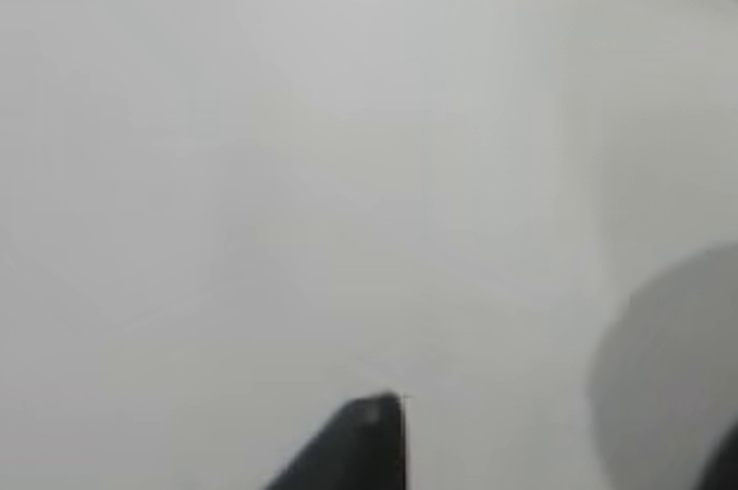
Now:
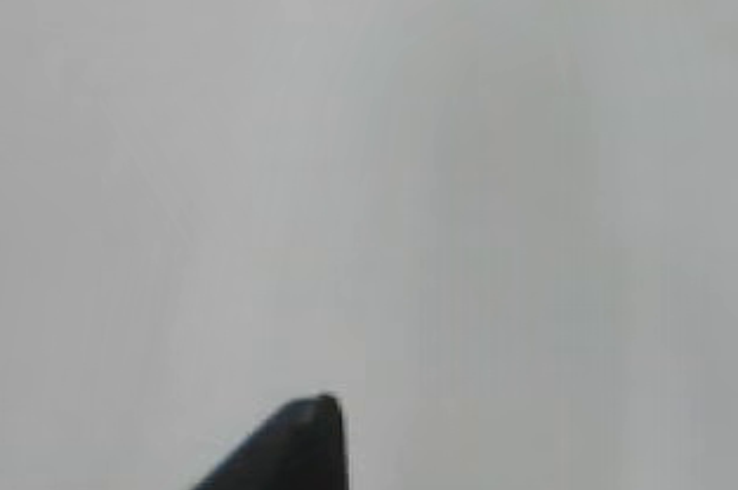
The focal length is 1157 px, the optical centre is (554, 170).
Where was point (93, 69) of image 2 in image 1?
out of view
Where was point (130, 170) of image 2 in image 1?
out of view
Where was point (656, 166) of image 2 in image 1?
out of view
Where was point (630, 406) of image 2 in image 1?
out of view
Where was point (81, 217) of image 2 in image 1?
out of view
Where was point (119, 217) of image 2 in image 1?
out of view
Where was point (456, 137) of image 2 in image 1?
out of view
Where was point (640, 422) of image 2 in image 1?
out of view
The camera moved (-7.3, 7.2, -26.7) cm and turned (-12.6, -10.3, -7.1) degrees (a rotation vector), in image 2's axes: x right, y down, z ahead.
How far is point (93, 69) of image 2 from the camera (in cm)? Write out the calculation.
Same point in image 1: out of view, so can't triangulate
Depth ≈ 41.0 cm
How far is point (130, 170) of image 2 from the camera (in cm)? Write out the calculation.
Same point in image 1: out of view, so can't triangulate
Depth ≈ 37.7 cm
